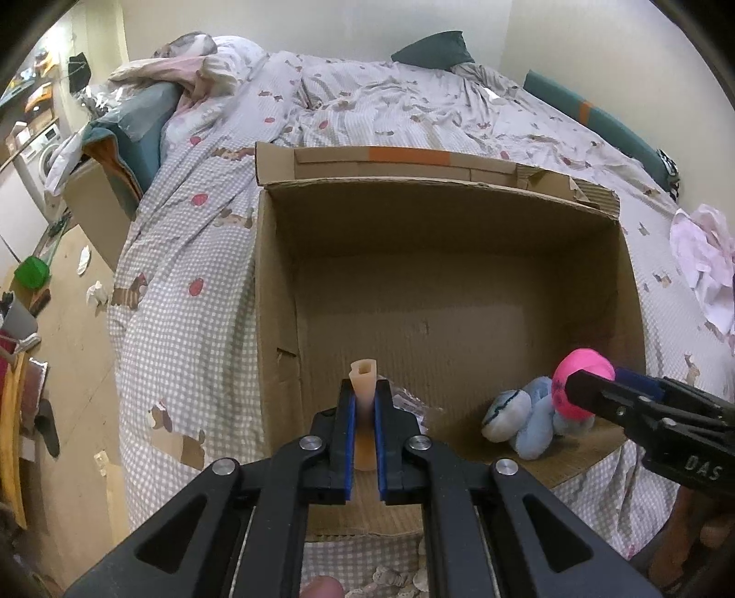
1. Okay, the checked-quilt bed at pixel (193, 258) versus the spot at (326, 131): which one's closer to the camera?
the checked-quilt bed at pixel (193, 258)
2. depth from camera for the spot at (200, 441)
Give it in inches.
7.4 in
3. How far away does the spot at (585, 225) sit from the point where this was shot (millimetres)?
177 mm
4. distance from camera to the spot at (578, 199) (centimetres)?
20.4 cm
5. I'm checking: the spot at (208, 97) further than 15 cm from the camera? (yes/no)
yes
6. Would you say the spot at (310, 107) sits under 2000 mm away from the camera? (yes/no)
yes
